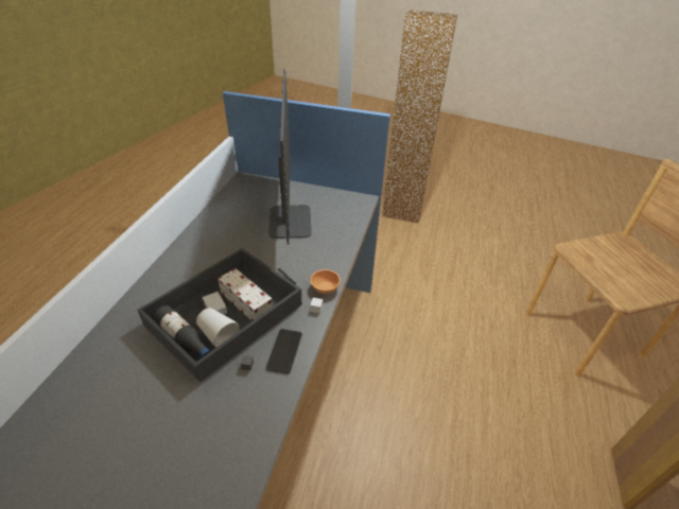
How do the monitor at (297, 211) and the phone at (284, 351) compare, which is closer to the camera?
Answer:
phone
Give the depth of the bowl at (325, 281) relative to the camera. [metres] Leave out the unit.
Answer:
1.52
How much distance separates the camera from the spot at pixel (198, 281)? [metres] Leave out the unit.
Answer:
1.43
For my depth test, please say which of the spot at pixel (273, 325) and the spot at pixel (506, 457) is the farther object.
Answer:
spot at pixel (506, 457)
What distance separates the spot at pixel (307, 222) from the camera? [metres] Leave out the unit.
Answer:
1.77
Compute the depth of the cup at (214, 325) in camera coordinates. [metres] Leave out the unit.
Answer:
1.25
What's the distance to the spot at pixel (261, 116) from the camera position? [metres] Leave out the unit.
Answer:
1.86
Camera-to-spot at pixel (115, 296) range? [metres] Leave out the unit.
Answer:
1.41
